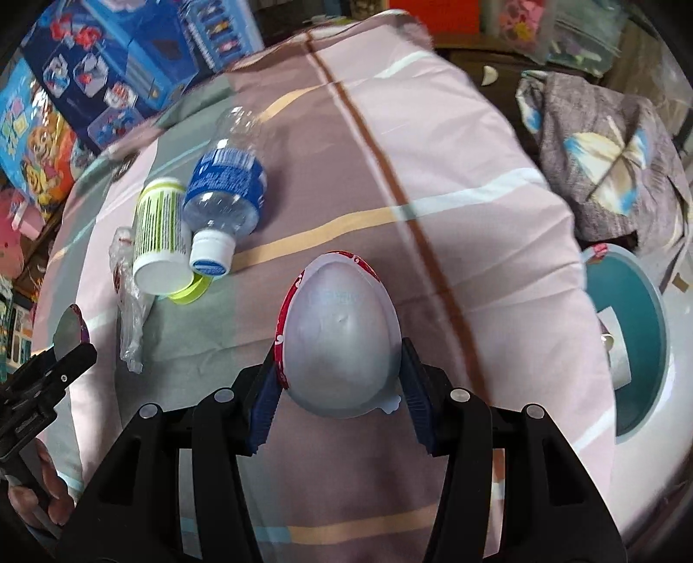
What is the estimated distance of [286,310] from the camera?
102 mm

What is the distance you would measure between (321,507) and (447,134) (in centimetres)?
29.8

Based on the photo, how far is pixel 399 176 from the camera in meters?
0.202

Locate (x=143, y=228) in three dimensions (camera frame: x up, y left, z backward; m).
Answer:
(0.038, 0.149, -0.156)

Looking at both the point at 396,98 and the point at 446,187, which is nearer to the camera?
the point at 446,187

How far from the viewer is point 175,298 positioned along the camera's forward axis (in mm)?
186

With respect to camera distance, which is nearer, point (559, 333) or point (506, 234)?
point (559, 333)

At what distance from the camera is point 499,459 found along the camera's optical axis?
0.109 metres

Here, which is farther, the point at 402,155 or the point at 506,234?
the point at 402,155

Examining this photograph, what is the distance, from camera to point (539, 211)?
15.5 cm

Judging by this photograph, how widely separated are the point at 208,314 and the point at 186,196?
9.1 cm

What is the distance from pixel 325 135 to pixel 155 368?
0.875 ft

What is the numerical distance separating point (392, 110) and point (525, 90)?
0.310 metres

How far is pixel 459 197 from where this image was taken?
18.4 centimetres

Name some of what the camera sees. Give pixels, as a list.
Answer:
- water bottle (225, 190)
- teal bin (628, 346)

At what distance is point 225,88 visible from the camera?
0.318 meters

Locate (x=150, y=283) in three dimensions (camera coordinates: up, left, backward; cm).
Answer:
(-0.3, 14.2, -16.0)

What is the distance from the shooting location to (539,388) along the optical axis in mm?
116
